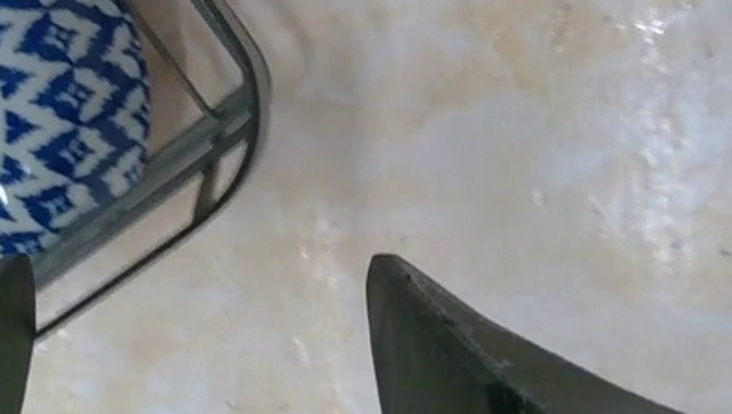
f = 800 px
The depth at pixel (x=52, y=244) is 0.20 metres.
The distance between the camera and pixel (x=87, y=324) comes out to 0.27 metres.
The distance from the camera to pixel (x=670, y=191) is 0.24 metres.
In camera coordinates, pixel (x=572, y=8) has a depth of 0.23 metres.
Pixel (x=448, y=17) appears at a camera distance of 0.24 metres.
